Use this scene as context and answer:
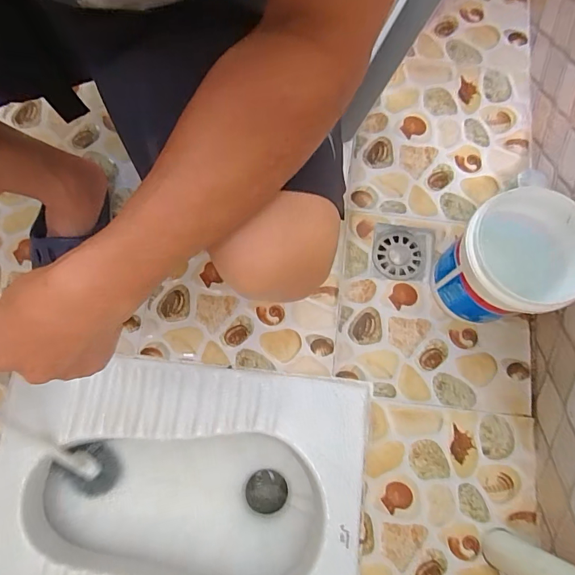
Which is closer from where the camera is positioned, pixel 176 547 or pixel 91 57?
pixel 91 57

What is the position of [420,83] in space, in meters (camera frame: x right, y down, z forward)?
(0.232, -0.352, 0.773)

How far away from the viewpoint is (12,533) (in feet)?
1.567

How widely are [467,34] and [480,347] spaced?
576 mm

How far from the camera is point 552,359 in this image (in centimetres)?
57.8

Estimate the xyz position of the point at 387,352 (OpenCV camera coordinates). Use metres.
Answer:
(0.151, 0.106, 0.602)

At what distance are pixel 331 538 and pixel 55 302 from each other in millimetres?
483

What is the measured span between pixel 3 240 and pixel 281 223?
0.536 metres

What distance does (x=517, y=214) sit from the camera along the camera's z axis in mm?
629

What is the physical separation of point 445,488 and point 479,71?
2.336 ft

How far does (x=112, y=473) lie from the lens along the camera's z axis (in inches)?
23.42

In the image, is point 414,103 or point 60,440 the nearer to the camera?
point 60,440

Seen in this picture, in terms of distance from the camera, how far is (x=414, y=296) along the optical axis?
636mm

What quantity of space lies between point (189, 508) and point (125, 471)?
12.8 cm

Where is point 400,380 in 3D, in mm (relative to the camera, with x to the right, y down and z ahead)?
(167, 146, 590)

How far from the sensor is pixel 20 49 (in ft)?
1.277

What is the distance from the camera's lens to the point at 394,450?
554 mm

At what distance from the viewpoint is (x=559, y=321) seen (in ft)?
1.901

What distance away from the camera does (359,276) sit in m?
0.642

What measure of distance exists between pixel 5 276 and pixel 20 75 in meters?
0.328

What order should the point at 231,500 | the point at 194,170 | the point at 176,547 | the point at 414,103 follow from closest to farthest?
1. the point at 194,170
2. the point at 176,547
3. the point at 231,500
4. the point at 414,103

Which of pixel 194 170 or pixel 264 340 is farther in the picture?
pixel 264 340

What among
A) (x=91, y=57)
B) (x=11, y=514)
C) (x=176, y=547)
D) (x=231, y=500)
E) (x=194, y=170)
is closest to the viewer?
(x=194, y=170)
